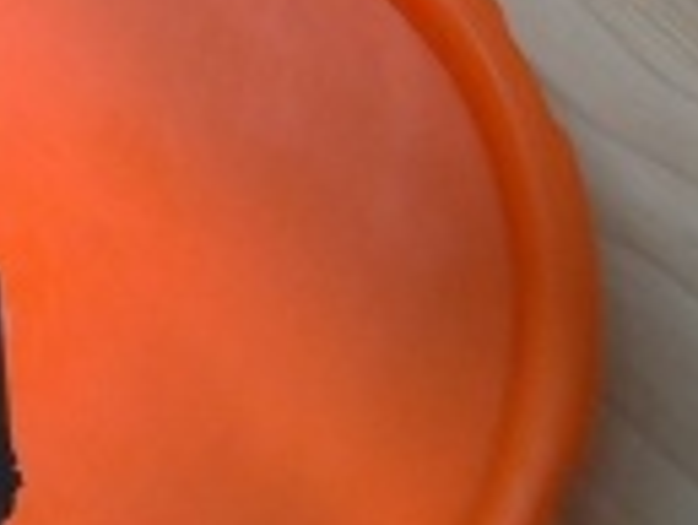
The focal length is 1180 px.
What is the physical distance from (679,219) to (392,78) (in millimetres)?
44

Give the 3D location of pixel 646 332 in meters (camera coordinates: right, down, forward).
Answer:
(0.038, 0.009, 0.153)

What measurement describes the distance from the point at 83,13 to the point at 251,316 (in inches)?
2.14

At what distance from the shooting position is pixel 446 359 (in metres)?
0.150

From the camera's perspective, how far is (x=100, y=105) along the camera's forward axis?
16.6 cm

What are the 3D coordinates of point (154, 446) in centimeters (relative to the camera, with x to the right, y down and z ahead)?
(-2.4, 2.3, 14.7)

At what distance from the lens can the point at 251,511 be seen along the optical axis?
0.470 ft

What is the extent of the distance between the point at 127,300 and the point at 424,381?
0.132ft

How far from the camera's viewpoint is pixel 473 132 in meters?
0.162

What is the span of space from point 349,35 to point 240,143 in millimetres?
23

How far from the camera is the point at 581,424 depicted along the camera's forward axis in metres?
0.144

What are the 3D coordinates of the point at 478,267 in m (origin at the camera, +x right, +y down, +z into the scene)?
(0.017, 0.001, 0.154)

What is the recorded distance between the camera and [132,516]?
0.471ft

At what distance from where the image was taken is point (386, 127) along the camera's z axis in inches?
6.41

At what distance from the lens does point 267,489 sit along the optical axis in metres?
0.144

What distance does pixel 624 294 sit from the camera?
155 millimetres
